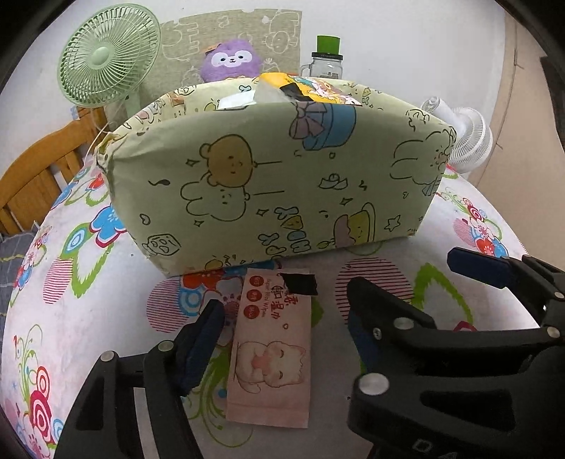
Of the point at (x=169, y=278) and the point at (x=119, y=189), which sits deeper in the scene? The point at (x=169, y=278), it's more distant.
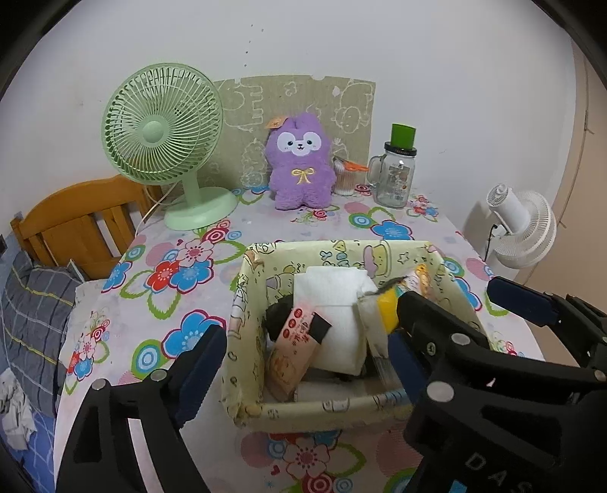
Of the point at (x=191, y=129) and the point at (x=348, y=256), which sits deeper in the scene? The point at (x=191, y=129), it's more distant.
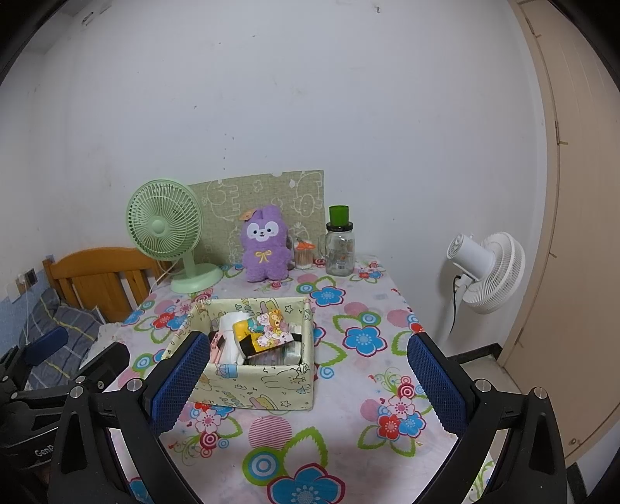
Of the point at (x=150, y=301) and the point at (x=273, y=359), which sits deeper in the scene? The point at (x=150, y=301), it's more distant.
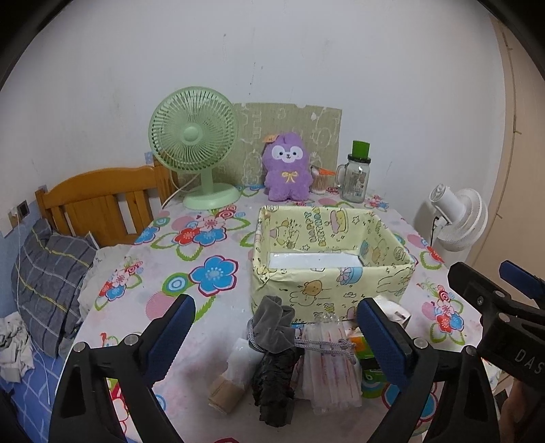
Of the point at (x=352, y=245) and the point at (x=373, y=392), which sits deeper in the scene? The point at (x=352, y=245), it's more distant.
